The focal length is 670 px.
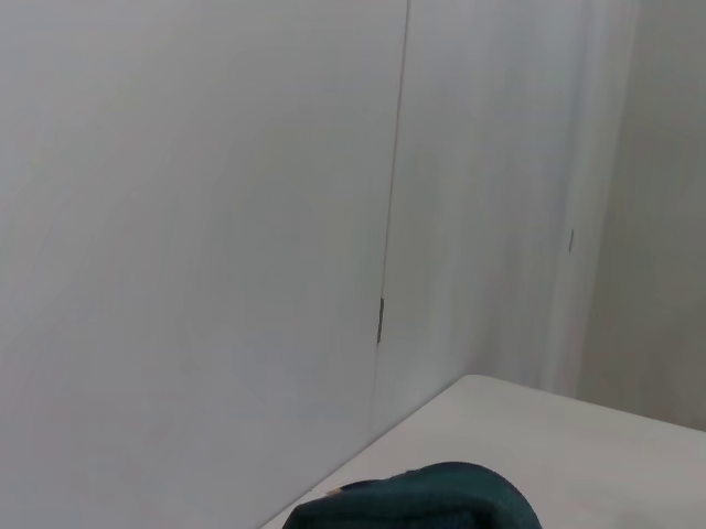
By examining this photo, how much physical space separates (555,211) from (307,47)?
28.68 inches

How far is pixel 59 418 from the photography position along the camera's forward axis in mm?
320

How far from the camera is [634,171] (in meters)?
1.434

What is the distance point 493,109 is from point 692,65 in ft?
2.763

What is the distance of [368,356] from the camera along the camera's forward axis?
59.6 cm

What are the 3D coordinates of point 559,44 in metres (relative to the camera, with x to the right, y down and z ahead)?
(0.286, -0.299, 0.908)

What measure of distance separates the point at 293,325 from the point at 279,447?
0.094 m

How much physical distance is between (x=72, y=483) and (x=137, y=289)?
100 mm

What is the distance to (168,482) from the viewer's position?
397mm

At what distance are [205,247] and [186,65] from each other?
0.327ft

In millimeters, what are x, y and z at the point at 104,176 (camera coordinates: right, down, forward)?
(-113, -43, 317)

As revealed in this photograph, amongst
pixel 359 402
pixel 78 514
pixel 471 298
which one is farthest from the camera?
pixel 471 298

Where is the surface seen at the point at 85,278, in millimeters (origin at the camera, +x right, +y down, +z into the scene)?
(-122, 5, 318)

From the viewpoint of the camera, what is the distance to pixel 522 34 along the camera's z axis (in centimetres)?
77.3

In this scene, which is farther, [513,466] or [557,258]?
[557,258]

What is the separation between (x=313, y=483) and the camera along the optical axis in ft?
1.820

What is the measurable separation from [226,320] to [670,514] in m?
0.432

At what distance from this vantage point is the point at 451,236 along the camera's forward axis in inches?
27.85

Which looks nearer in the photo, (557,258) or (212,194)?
(212,194)

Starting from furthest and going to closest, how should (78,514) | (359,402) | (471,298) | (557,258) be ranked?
(557,258) > (471,298) > (359,402) > (78,514)

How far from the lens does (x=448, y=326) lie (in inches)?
29.67

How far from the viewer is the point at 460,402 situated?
0.767m

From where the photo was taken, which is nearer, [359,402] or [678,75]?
[359,402]
